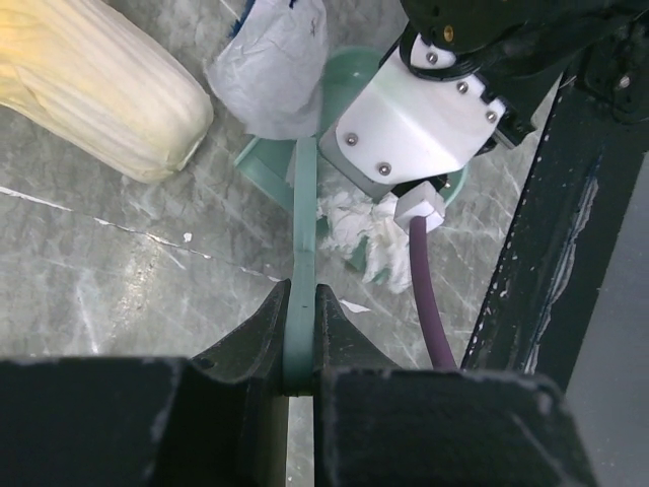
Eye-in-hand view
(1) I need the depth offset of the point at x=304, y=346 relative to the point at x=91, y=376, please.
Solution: Depth difference is 54 mm.
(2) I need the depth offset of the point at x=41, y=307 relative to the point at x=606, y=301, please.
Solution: Depth difference is -125 mm.
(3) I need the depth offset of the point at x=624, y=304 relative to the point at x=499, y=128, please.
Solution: Depth difference is 197 mm.
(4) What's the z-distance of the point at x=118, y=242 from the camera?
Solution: Estimated at 272 mm.
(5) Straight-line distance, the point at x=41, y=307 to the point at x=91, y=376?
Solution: That's roughly 285 mm.
